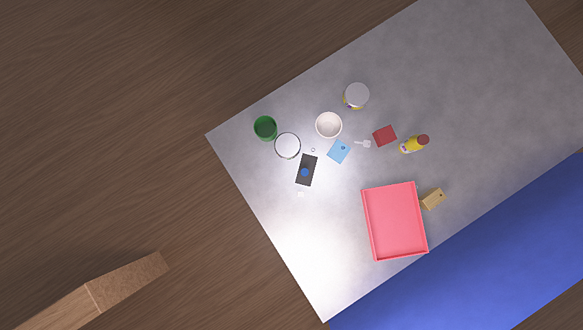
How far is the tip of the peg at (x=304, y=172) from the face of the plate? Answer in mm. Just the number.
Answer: 18
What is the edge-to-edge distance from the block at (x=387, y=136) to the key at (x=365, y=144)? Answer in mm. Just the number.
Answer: 15
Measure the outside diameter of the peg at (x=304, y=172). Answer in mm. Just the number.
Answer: 24
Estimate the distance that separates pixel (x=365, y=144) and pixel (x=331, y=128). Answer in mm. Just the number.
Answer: 122
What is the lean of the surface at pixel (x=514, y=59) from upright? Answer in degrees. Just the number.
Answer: 90
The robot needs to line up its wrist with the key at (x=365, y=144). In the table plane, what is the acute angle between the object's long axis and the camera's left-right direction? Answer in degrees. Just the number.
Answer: 9
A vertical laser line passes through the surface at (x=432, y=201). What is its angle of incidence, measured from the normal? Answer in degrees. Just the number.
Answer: 0
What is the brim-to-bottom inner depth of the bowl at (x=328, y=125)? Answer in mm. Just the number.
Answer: 31
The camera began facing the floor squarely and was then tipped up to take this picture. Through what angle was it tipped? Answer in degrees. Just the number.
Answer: 5
